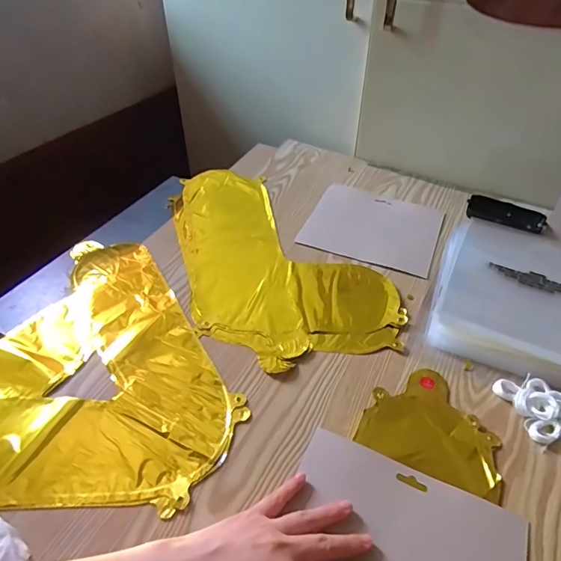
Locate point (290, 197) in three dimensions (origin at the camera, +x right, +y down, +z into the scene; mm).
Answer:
(17, -140, 738)

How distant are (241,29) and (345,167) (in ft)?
1.588

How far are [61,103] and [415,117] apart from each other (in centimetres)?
87.3

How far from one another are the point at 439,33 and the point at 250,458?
25.87 inches

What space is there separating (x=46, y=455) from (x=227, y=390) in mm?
178

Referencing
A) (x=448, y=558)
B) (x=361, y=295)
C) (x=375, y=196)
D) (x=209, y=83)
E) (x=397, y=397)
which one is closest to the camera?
(x=448, y=558)

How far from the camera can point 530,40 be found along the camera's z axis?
63.0cm

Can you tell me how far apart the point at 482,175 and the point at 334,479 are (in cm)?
59.0

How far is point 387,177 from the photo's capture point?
787 millimetres

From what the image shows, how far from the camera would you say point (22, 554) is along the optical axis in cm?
34.6

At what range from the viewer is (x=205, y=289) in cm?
57.7

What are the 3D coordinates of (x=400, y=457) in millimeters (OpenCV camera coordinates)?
(114, 167, 413)

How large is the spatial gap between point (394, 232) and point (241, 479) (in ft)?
1.425

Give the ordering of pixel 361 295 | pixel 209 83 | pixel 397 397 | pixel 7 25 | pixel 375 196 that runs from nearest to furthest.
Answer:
pixel 397 397
pixel 361 295
pixel 375 196
pixel 7 25
pixel 209 83

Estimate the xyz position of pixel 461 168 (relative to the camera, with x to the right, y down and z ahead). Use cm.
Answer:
(31.7, -19.5, 76.2)

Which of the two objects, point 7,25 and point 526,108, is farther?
point 7,25

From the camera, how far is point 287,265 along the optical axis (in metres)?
0.612

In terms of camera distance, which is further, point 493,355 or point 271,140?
point 271,140

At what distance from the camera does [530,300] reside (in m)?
0.540

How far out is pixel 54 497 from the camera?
1.249ft

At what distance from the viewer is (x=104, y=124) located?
1.073m

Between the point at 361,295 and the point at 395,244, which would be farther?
the point at 395,244

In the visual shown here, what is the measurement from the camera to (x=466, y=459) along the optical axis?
0.408m
